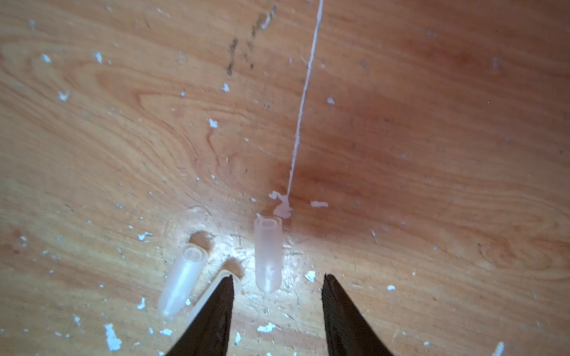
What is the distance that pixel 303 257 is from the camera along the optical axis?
0.121 meters

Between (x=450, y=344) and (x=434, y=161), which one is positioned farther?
(x=450, y=344)

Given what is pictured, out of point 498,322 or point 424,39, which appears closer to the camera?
point 424,39

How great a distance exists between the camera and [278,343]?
13.2 cm

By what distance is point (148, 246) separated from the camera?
4.73 inches

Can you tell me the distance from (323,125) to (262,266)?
0.268 ft

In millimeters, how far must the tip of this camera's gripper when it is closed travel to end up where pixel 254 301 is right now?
44

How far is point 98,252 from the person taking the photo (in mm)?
121

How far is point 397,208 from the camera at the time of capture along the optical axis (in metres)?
0.115

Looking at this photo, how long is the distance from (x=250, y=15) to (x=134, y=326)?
188 millimetres

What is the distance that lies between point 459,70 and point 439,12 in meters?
0.028

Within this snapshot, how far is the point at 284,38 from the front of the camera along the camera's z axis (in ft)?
0.326

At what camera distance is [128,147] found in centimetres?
11.0

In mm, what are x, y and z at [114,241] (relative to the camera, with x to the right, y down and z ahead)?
(-98, 39, 120)

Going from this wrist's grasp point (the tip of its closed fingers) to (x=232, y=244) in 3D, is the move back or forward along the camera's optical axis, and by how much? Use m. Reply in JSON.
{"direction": "forward", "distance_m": 0.025}

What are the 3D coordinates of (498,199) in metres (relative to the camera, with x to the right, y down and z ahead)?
(0.125, 0.015, 0.113)

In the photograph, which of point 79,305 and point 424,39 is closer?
point 424,39

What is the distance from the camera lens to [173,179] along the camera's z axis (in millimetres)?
113

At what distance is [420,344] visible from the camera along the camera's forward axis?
13.1 cm

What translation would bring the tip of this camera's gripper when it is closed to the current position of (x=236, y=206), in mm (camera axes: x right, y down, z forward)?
(-23, -32, 21)

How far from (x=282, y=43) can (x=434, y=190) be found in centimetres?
11.2

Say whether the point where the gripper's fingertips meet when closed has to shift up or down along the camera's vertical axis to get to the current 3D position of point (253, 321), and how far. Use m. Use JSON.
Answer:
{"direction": "down", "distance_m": 0.040}

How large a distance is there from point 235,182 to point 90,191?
0.273ft

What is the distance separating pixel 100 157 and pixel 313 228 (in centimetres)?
12.6

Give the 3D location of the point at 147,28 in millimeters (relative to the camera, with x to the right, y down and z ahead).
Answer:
(-65, -67, 99)
